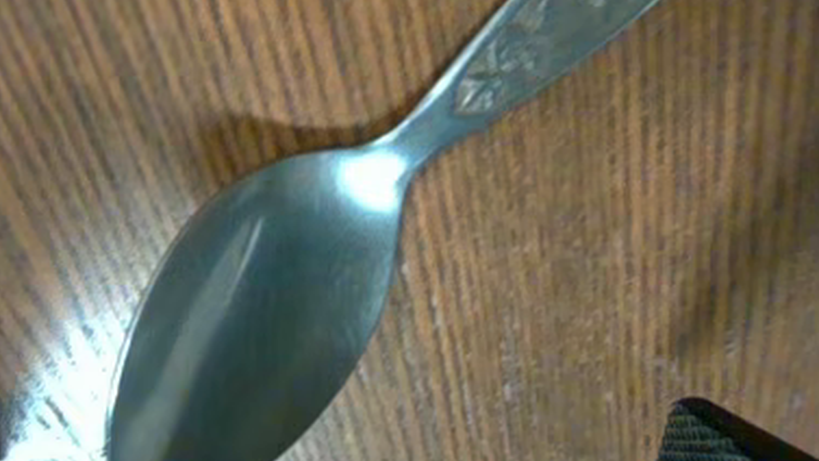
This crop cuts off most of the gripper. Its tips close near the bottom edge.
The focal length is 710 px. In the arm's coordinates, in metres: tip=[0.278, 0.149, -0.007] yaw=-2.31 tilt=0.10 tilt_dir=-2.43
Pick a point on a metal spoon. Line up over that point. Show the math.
Metal spoon: pixel (257, 318)
Spot straight below the gripper: (319, 407)
Offset right in the picture ~ -0.008 m
Offset up in the picture ~ 0.021 m
Picture right, in the arm's axes = (cos(yaw), sin(yaw)) = (cos(-2.31), sin(-2.31)) = (-0.674, -0.739)
Picture up, in the arm's axes = (-sin(yaw), cos(yaw)) = (0.739, -0.674)
Move = offset right * picture right + offset up * picture up = -0.008 * (-0.674, -0.739) + 0.021 * (0.739, -0.674) = (0.021, -0.008) m
New position = tip + move = (0.278, 0.149) + (0.021, -0.008) = (0.299, 0.141) m
Distance to move = sqrt(0.021**2 + (-0.008)**2) = 0.022 m
Lined up to begin with (within 0.02 m)? 0.022 >= 0.02, so no
